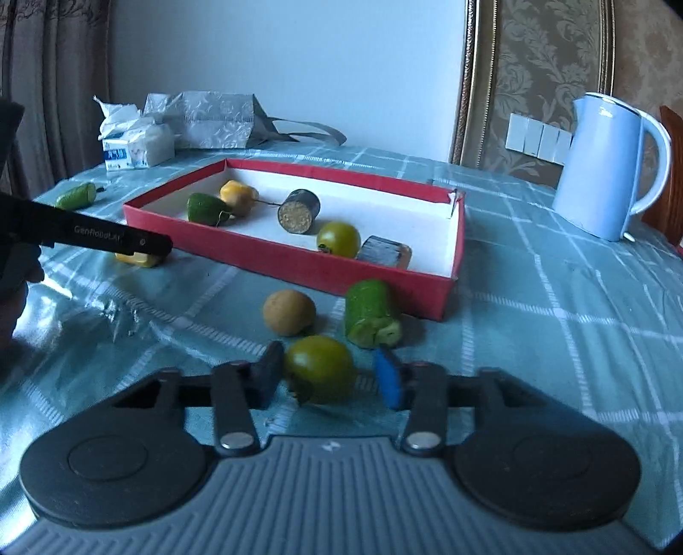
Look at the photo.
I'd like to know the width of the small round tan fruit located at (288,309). 2.9 cm
